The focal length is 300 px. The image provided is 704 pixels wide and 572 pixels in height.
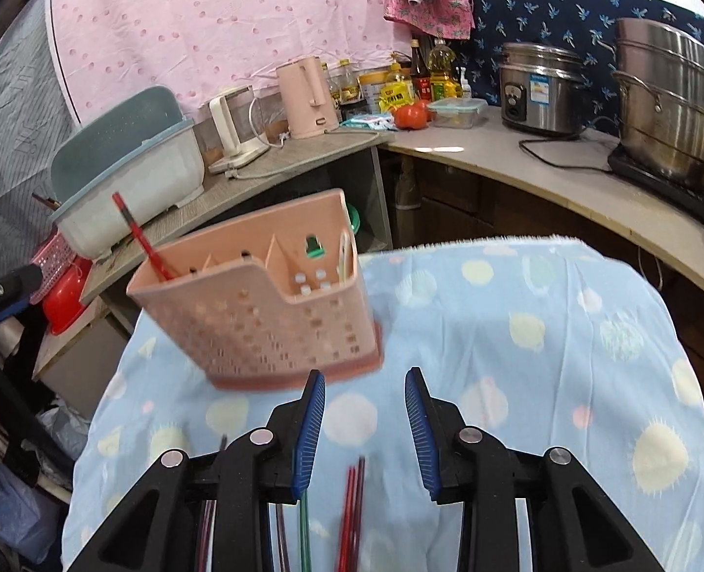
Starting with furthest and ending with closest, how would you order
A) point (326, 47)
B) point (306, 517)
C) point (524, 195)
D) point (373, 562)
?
1. point (326, 47)
2. point (524, 195)
3. point (306, 517)
4. point (373, 562)

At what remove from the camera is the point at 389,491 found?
18.1 cm

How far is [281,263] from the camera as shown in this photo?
9.55 inches

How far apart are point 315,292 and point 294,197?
664 millimetres

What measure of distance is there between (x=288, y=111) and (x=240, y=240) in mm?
735

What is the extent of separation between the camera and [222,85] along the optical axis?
70.5 centimetres

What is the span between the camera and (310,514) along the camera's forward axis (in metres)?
0.178

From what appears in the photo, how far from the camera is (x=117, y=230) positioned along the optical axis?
0.530 meters

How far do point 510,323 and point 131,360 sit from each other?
46.2cm

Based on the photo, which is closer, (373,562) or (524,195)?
(373,562)

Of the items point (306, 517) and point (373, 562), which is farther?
point (306, 517)

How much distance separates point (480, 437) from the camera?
0.070m

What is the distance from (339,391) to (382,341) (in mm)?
64

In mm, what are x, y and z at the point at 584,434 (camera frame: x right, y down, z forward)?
(180, 113, 163)

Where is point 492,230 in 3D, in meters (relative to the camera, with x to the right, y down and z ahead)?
(0.352, -0.144, 0.701)

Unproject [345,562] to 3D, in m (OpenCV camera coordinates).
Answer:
(-0.007, 0.190, 0.144)

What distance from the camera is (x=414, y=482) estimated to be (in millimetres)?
182

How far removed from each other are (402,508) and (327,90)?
2.966ft

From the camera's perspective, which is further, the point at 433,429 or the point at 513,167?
the point at 513,167

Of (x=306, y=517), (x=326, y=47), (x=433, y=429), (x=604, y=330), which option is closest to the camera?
(x=433, y=429)

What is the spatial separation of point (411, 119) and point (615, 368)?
0.773 meters

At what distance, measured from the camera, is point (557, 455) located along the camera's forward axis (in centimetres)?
5.8

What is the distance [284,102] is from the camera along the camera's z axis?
30.36 inches
